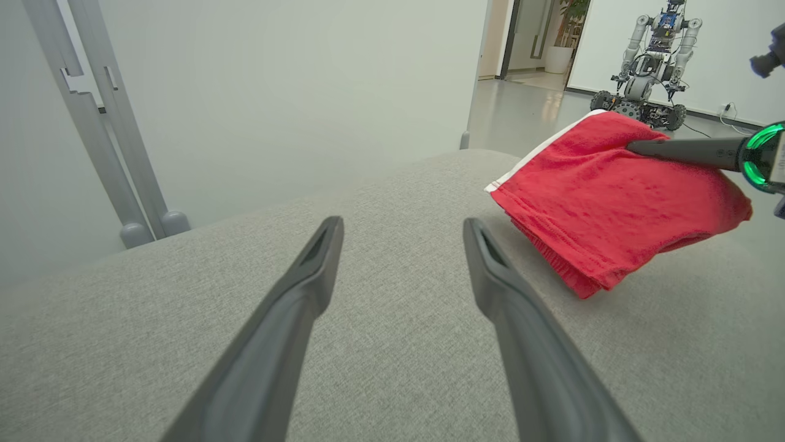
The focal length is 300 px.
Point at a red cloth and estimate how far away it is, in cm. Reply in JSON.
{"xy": [609, 206], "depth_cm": 24.4}
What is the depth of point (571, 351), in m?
0.061
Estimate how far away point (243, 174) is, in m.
0.642
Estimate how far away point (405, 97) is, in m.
0.871
